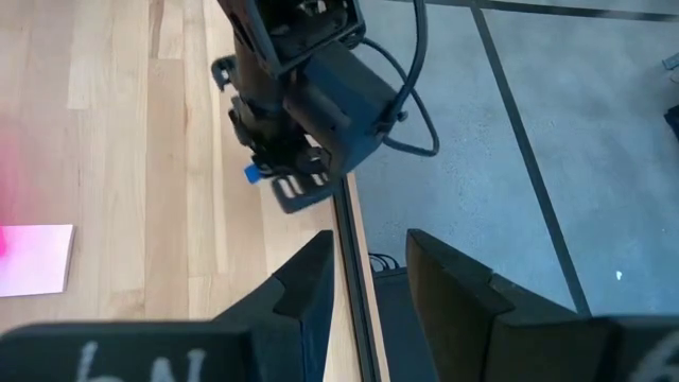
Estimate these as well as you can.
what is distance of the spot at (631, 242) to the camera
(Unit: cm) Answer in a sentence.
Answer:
The distance from the camera to the spot at (631, 242) is 175.0 cm.
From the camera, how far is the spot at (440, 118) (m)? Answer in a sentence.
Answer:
The estimated depth of the spot at (440, 118) from the camera is 1.719 m.
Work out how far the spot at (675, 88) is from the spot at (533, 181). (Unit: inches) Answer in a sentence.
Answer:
Between the spot at (675, 88) and the spot at (533, 181), the distance is 60.1 in.
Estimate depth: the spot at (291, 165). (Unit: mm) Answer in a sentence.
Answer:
Looking through the camera, the spot at (291, 165) is about 318 mm away.
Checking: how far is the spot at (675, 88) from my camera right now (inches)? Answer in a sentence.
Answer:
The camera sees the spot at (675, 88) at a depth of 89.6 in.
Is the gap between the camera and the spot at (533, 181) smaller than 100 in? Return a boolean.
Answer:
true
